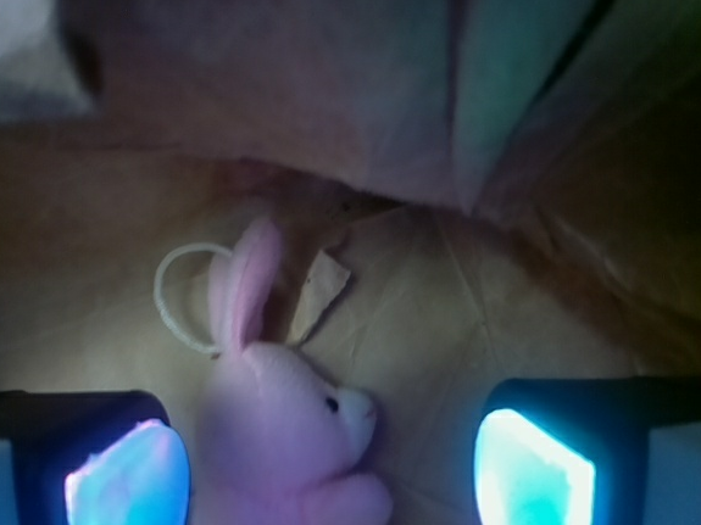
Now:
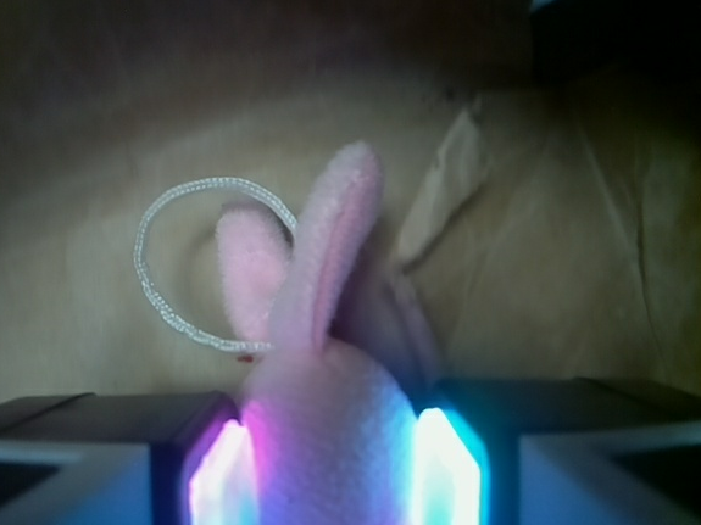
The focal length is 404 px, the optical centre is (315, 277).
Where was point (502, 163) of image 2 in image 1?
[378, 261]
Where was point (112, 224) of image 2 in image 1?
[109, 311]
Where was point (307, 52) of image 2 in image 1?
[239, 189]
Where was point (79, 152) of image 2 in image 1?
[85, 262]
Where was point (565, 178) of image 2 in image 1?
[425, 269]
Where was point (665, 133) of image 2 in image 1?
[492, 236]
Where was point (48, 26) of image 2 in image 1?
[59, 187]
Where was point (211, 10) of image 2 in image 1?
[169, 170]
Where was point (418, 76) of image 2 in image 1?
[318, 200]
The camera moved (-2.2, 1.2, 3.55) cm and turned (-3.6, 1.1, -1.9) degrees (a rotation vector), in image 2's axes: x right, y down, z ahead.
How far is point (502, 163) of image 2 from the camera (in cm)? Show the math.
Match in image 1: (378, 261)
Lens distortion: small
With the camera's turn undone = (378, 261) rotated by (3.6, -1.1, 1.9) degrees = (371, 238)
Shift in x = 371 - 502 = -131 px
Pixels from centre = 371 - 315 = 56 px
Depth = (focal length * move right - pixels from centre * move ahead) / shift = (404 * (-2.2) - 56 * 3.55) / (-131) = (-888.8 - 198.8) / (-131) = -1087.6 / (-131) = 8.3 cm
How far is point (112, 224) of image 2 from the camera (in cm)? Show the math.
Match in image 1: (109, 311)
Lens distortion: small
With the camera's turn undone = (109, 311) rotated by (3.6, -1.1, 1.9) degrees = (99, 279)
Shift in y = 279 - 224 = 55 px
Pixels from centre = 279 - 277 = 2 px
Depth = (focal length * move down - pixels from centre * move ahead) / shift = (404 * 1.2 - 2 * 3.55) / 55 = (484.8 - 7.1) / 55 = 477.7 / 55 = 8.7 cm
